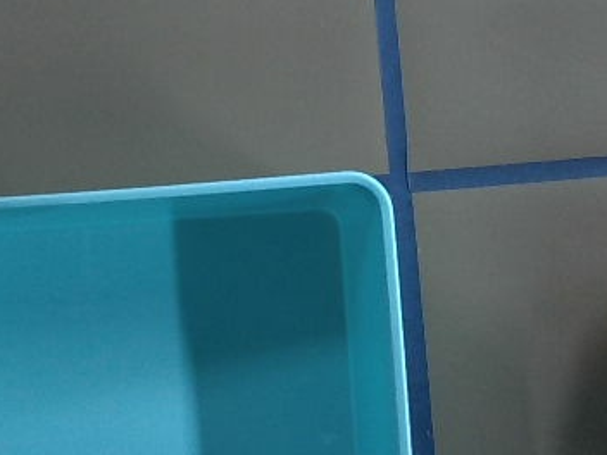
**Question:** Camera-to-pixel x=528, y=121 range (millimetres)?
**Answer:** 379

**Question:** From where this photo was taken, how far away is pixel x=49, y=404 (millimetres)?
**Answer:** 375

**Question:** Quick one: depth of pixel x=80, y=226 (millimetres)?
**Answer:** 372

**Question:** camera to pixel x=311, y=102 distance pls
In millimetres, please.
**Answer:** 375

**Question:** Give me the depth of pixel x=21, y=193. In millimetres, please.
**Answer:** 371

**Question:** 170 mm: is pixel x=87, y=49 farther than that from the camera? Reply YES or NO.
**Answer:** YES

